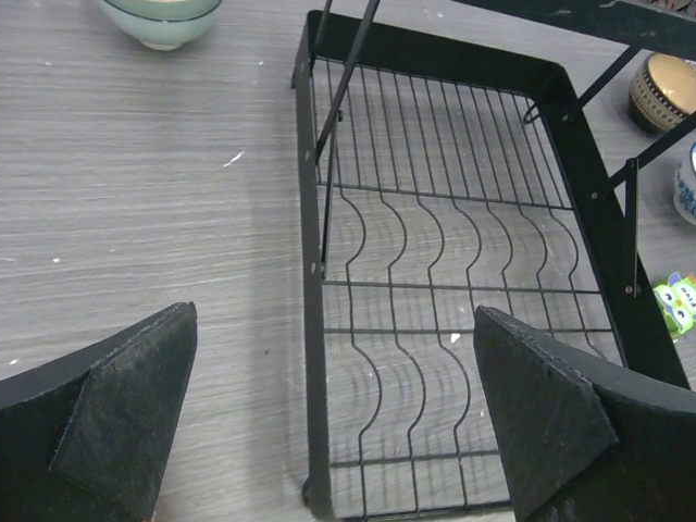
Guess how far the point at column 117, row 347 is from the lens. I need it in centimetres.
The depth is 10.4 centimetres.
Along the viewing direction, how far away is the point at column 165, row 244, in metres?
It's roughly 0.353 metres from the lens.
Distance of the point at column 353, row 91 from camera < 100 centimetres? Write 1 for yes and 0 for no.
1
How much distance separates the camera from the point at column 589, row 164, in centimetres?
The depth is 45.1 centimetres.
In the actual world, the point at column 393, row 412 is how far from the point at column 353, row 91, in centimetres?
About 31.6 centimetres.
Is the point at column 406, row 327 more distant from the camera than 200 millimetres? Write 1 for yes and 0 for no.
1
